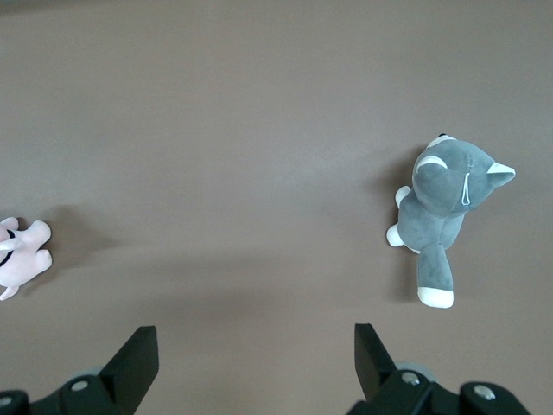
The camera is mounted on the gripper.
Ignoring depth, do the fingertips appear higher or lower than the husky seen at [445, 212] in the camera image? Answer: Lower.
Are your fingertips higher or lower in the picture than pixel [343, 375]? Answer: Higher.
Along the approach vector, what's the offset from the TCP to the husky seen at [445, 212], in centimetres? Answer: About 34.4cm.
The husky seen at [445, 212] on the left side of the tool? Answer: No.
